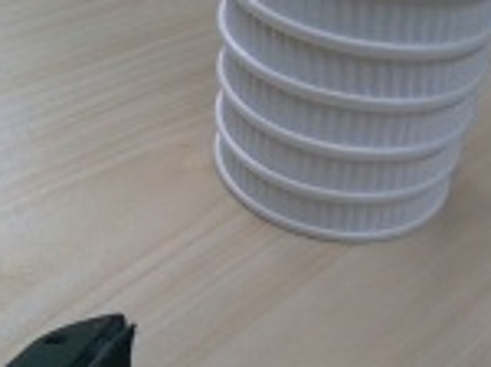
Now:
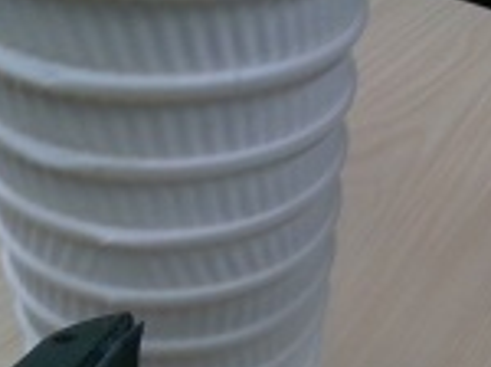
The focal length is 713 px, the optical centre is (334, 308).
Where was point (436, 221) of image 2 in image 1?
out of view
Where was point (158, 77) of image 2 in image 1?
out of view
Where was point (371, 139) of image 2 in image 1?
out of view
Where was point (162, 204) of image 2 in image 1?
out of view
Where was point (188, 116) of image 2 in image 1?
out of view
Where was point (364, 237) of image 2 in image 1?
out of view
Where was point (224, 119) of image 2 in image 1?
out of view
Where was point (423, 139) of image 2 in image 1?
out of view
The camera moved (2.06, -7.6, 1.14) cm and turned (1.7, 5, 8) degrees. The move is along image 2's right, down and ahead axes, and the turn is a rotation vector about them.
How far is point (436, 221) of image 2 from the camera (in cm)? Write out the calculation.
Match in image 1: out of view, so can't triangulate
Depth by eye: about 32.2 cm
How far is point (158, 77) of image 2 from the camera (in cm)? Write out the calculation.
Match in image 1: out of view, so can't triangulate
Depth by eye: about 10.8 cm
